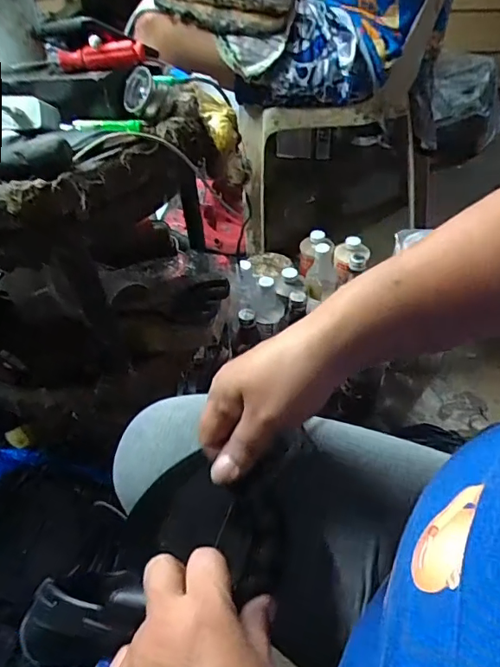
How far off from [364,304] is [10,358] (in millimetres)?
510

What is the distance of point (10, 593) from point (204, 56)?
90.3cm

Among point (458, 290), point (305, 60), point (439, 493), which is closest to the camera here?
point (439, 493)

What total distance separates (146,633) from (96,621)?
0.286 feet

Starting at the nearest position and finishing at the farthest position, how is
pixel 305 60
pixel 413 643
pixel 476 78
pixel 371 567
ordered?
pixel 413 643 < pixel 371 567 < pixel 305 60 < pixel 476 78

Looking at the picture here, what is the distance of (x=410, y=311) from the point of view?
0.287 metres

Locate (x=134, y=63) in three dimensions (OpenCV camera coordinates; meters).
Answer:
(-0.121, -0.284, 0.517)

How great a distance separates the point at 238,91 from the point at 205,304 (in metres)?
0.514

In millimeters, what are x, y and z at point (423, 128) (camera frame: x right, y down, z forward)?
(372, -440, 1052)

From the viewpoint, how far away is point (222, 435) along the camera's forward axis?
316 mm

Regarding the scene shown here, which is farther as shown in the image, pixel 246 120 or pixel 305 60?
pixel 246 120

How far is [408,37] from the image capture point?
32.39 inches

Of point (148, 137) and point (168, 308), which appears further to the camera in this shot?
point (168, 308)

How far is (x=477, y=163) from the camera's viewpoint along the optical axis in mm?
1405

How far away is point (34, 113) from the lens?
486 mm

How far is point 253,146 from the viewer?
3.355 ft

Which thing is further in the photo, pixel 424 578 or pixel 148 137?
pixel 148 137

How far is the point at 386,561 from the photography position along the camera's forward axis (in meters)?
0.318

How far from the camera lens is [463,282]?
11.11 inches

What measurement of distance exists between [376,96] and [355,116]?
5.3 centimetres

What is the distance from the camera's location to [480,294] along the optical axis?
283mm

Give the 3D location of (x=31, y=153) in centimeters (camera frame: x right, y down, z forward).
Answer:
(-19.2, -15.8, 43.4)

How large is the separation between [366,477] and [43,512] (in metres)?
0.605
